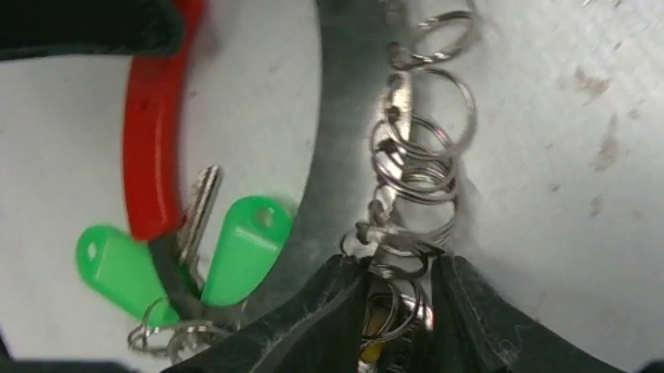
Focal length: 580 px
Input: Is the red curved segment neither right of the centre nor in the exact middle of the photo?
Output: yes
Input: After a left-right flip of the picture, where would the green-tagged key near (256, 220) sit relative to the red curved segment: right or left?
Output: left
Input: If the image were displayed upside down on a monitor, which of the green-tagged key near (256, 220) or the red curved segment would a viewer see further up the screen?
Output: the green-tagged key
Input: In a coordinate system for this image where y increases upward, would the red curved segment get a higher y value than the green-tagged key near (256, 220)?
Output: yes
